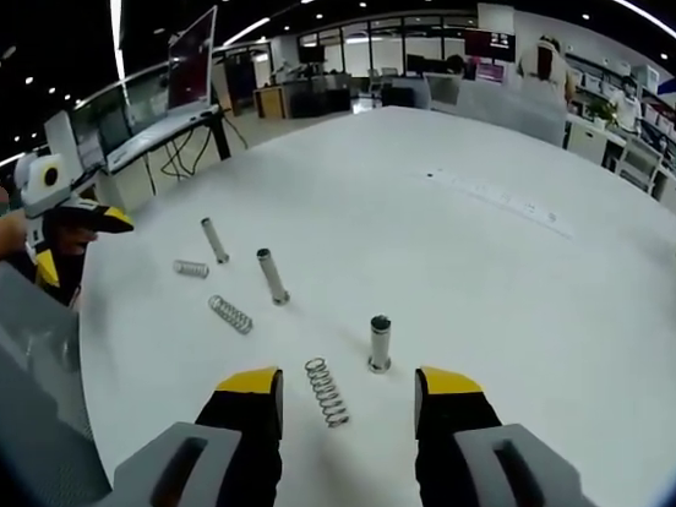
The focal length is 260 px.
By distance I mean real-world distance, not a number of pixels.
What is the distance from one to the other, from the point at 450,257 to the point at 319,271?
0.139m

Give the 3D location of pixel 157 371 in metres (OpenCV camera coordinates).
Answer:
(-0.168, 0.108, 0.179)

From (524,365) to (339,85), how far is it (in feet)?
19.221

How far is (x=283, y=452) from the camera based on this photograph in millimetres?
132

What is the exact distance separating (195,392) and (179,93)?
70.2 cm

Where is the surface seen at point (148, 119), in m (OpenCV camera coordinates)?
(-3.908, -2.799, 3.768)

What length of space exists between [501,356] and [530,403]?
49mm

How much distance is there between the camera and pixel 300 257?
28.1 cm

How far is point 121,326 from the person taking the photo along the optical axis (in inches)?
8.66

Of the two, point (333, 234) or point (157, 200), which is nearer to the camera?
point (333, 234)

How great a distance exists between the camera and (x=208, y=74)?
38.3cm

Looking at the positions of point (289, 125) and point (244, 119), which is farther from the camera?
point (244, 119)

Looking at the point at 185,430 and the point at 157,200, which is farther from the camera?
the point at 157,200

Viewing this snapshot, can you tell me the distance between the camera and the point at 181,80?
466mm

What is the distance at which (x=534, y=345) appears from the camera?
0.540ft

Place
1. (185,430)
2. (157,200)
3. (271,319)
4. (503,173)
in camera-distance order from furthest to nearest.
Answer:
1. (157,200)
2. (503,173)
3. (271,319)
4. (185,430)

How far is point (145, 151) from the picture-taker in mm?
363

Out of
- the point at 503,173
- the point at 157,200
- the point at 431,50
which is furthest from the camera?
the point at 431,50

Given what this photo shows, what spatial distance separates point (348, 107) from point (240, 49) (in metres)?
3.002

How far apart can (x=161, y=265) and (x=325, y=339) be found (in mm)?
261

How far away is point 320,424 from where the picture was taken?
0.484ft

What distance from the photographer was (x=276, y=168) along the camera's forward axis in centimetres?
50.7

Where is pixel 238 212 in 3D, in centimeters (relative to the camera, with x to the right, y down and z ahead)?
(-15.4, -6.4, 37.8)
